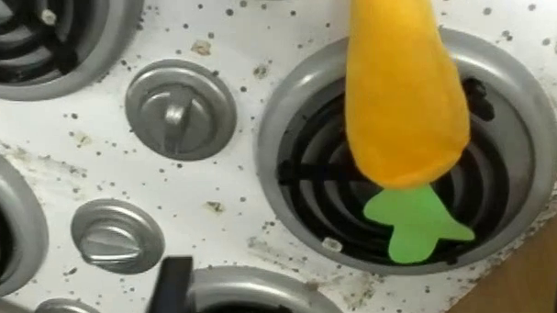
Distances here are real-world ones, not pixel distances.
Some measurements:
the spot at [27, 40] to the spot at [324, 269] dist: 18 centimeters
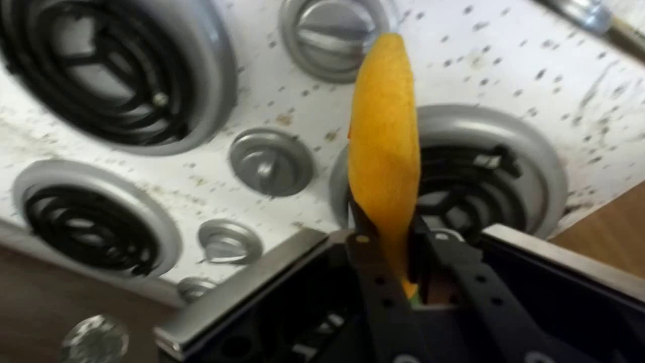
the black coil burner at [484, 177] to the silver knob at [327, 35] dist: 11 centimeters
